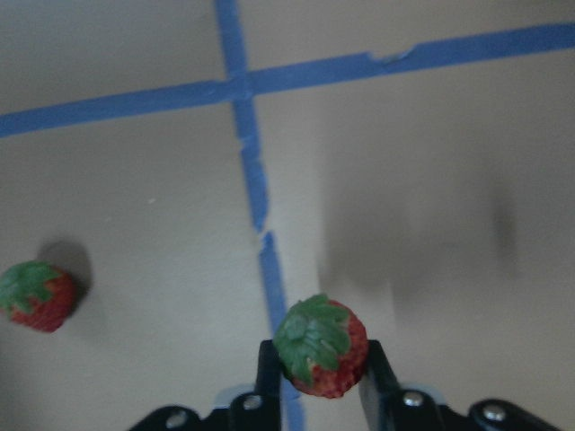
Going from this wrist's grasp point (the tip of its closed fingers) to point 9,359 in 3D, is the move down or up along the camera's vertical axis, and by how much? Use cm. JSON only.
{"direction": "down", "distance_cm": 2.0}

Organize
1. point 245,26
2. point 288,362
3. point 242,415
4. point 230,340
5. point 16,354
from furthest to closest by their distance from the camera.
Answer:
point 16,354 > point 230,340 > point 245,26 > point 288,362 > point 242,415

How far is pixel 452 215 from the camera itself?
0.562 feet

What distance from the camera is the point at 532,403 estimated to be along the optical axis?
18.3 centimetres

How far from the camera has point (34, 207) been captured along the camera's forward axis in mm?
203

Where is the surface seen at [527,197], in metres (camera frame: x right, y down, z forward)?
(0.095, -0.008, 0.165)

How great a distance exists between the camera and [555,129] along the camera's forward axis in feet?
0.519

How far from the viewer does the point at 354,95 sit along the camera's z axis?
0.550ft

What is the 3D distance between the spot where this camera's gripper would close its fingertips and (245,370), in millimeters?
57

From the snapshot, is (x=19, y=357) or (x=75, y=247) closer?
(x=75, y=247)

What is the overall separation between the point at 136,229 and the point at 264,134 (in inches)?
3.01

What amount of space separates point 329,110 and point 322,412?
0.142 m

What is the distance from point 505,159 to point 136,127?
15.5 centimetres

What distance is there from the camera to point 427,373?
0.618 ft

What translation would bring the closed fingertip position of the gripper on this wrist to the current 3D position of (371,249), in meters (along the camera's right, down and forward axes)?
(0.024, -0.044, 0.020)

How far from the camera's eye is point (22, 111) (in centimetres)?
19.3

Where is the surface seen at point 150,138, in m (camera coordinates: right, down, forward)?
(-0.061, -0.035, 0.185)

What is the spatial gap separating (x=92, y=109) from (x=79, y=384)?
0.145 metres

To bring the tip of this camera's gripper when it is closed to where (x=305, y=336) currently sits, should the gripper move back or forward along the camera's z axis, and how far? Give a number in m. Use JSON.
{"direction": "back", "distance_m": 0.031}

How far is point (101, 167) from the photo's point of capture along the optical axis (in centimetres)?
19.2

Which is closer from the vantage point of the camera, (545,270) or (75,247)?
(545,270)

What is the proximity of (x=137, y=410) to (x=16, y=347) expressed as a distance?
7.4cm

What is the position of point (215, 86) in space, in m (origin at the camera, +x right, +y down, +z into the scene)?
(-0.031, -0.055, 0.176)

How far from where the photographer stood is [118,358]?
0.704ft

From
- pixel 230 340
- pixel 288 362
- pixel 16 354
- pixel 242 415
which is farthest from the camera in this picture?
pixel 16 354

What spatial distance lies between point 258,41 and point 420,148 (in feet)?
0.258

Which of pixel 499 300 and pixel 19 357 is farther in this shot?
pixel 19 357
